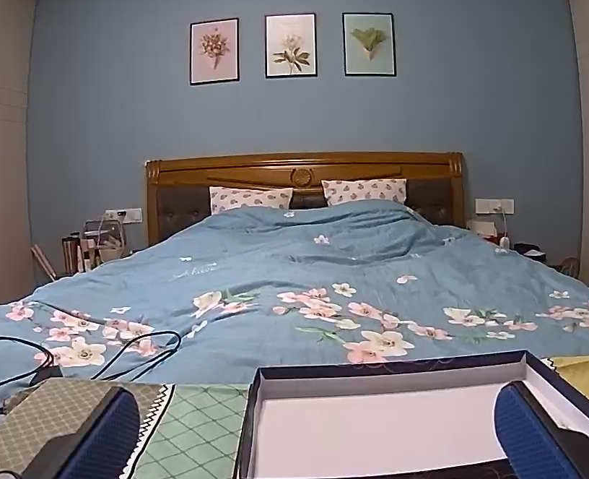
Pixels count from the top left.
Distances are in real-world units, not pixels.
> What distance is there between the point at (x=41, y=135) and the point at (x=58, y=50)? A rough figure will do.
0.6 m
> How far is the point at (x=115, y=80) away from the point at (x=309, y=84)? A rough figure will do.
1.2 m
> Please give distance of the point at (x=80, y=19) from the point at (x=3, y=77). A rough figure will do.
0.6 m
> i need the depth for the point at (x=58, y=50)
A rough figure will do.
2.5 m
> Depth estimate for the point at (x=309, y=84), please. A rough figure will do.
2.5 m
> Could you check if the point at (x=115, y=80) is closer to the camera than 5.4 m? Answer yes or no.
yes
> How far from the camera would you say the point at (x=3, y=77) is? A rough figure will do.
2.3 m
